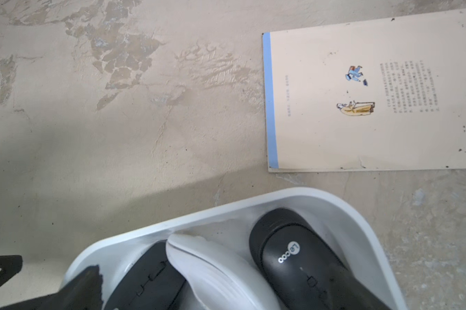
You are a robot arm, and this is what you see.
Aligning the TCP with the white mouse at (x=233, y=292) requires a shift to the right.
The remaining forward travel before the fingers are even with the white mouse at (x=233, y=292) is 0.036 meters.
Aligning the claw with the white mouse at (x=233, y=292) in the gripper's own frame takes 0.012 meters to the right and 0.058 meters down.
